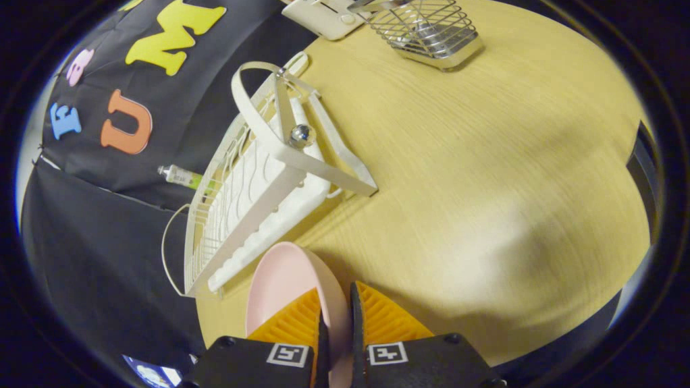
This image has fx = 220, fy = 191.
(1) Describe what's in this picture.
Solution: A fisheye view of a gripper with orange fingers at a pink bowl-like dish, next to a white rack on a light wood-look table, with a metal wire basket and colorful letters on black fabric beyond.
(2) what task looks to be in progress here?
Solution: Gripping a pink dish near a rack
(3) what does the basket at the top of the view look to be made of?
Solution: Metal wire
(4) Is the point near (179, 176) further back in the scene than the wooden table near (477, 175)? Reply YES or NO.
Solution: YES.
